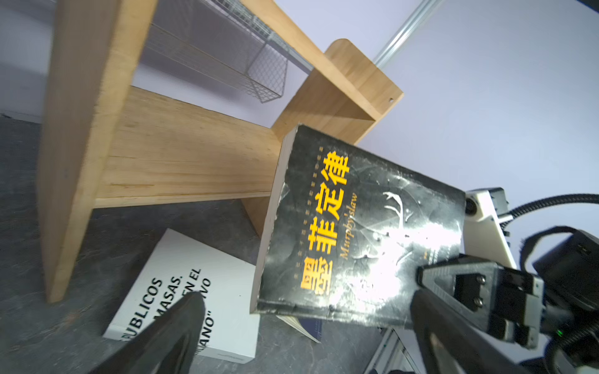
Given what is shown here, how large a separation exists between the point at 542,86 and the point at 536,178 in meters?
0.234

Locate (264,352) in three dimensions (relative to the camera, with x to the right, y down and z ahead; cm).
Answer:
(-7.7, 31.4, 41.8)

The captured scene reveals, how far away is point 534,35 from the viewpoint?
22.81 inches

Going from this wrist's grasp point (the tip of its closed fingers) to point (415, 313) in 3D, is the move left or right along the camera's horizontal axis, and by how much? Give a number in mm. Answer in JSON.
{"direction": "right", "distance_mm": 49}

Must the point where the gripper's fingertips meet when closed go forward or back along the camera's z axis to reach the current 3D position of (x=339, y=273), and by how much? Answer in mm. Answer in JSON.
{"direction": "forward", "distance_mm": 91}

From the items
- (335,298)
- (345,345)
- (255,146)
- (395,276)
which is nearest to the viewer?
(335,298)

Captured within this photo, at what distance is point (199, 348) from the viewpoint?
1.117ft

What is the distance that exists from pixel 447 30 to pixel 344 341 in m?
0.950

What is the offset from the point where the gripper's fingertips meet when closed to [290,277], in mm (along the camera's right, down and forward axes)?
(-10, 20, 75)

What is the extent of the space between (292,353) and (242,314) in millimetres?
158

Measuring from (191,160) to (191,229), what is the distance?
0.235m

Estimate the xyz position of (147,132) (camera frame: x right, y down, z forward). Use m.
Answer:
(-0.210, -0.065, 0.282)

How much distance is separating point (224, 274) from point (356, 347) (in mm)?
433

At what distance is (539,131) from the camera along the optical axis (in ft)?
1.883

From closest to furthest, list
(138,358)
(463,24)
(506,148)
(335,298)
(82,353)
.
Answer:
1. (138,358)
2. (335,298)
3. (82,353)
4. (506,148)
5. (463,24)

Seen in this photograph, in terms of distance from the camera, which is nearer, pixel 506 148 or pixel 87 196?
pixel 87 196

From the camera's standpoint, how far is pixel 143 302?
312 mm

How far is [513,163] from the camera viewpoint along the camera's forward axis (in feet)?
1.977

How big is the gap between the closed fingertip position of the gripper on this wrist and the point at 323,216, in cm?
9.7

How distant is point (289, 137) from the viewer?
0.192 meters

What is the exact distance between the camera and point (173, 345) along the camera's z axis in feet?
0.248

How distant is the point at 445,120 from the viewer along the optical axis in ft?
2.269

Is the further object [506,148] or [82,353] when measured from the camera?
[506,148]

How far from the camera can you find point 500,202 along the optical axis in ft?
0.791

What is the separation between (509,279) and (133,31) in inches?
13.99

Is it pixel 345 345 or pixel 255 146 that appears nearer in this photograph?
pixel 255 146

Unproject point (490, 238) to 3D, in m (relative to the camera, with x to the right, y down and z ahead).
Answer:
(0.212, 0.058, 0.238)
